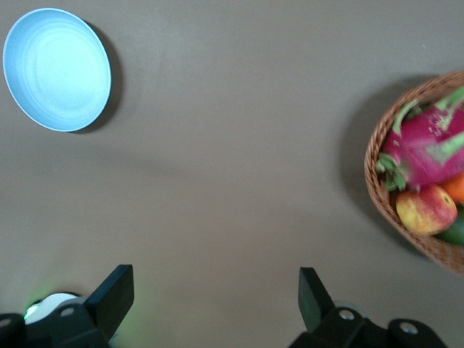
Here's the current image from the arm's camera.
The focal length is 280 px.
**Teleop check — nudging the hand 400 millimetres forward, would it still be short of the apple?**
No

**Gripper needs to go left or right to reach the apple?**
Right, judging by the image.

